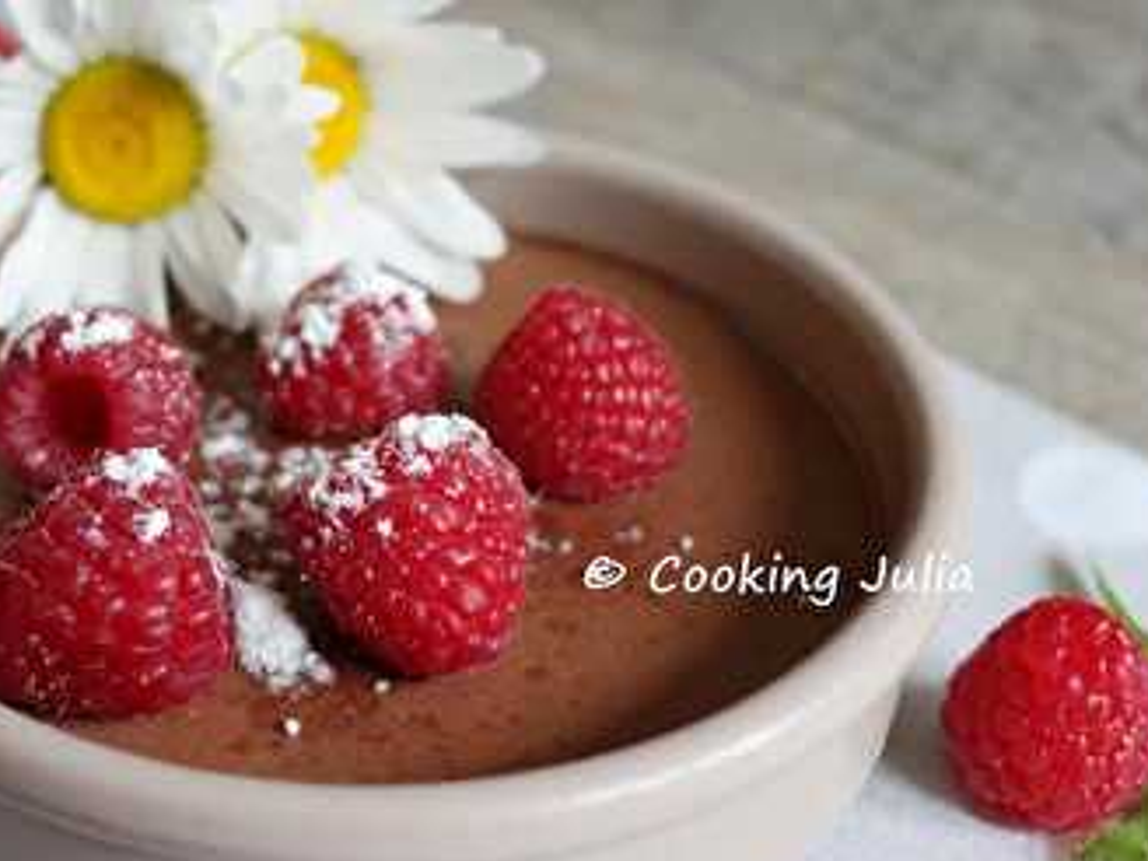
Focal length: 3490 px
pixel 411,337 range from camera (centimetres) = 32.6
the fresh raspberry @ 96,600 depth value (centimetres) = 28.6
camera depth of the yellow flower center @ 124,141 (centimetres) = 34.7
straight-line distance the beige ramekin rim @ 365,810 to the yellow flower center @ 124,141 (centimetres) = 9.5
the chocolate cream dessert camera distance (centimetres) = 30.8
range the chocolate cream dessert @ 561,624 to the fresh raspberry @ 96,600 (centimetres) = 4.5
